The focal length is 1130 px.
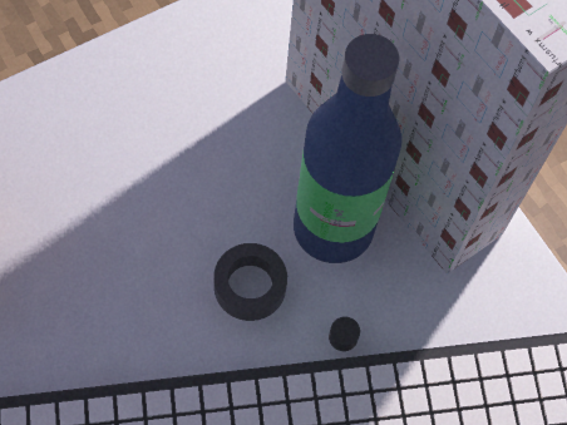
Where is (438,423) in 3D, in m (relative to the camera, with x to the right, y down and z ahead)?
(0.104, 0.141, 0.751)

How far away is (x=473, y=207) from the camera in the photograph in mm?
715

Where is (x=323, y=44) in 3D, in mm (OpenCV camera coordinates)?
(27, -115, 773)

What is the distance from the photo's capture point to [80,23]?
1659 mm

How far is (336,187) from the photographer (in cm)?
70.0

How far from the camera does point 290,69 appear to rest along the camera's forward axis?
2.787ft

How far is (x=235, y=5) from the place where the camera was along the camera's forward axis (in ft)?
2.95

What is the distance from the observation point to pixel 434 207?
0.77 m

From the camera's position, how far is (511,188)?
0.72 metres

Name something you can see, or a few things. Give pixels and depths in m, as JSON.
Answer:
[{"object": "box", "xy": [462, 59], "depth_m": 0.623}, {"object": "cap", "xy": [344, 334], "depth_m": 0.775}]

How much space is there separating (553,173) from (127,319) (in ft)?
3.13

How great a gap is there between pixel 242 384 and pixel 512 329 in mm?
198

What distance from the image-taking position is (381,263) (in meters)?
0.81
